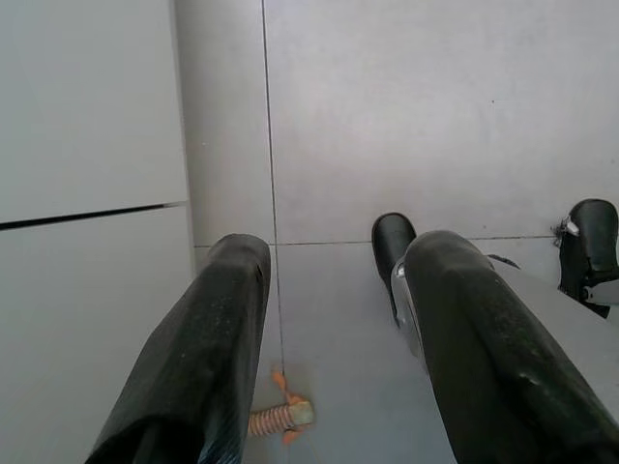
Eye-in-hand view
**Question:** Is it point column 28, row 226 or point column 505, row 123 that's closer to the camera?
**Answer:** Point column 28, row 226.

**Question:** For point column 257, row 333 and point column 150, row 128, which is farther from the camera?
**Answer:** Point column 150, row 128.

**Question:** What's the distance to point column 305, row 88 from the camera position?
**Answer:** 61.1 cm.

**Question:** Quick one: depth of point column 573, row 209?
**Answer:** 60.0 cm.

